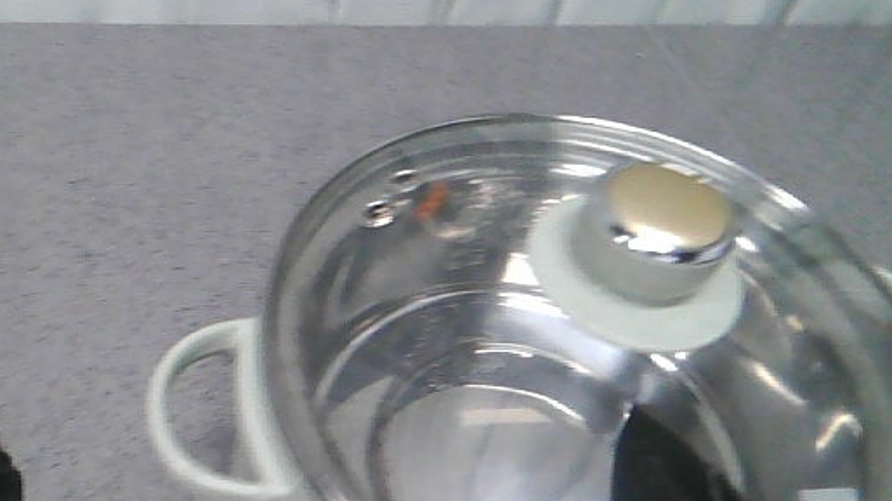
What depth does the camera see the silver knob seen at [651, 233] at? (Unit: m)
Roughly 0.25 m.
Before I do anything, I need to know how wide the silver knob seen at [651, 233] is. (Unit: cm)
The silver knob seen at [651, 233]: about 4 cm.
